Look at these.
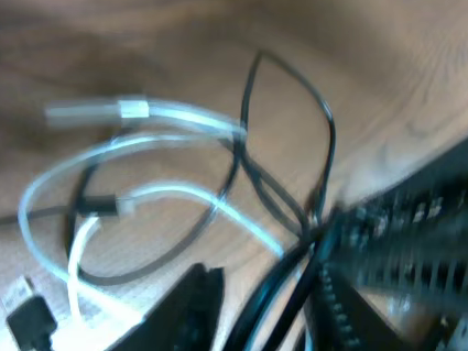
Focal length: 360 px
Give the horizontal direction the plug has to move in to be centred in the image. right
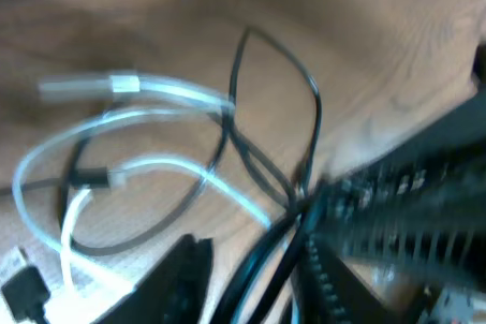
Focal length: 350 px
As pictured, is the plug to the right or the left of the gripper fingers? left
